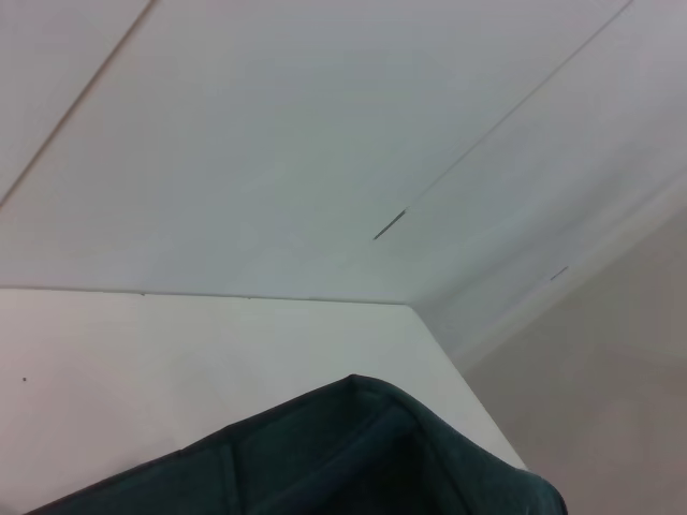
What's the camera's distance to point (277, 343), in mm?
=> I'd estimate 621 mm.
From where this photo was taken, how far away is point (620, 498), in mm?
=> About 1415 mm from the camera.
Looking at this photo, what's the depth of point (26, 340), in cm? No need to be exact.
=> I'd say 41 cm.
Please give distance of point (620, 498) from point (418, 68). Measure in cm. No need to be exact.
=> About 128 cm apart.
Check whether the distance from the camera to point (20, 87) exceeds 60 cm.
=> nope
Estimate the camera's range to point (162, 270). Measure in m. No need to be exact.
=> It's roughly 0.51 m from the lens.
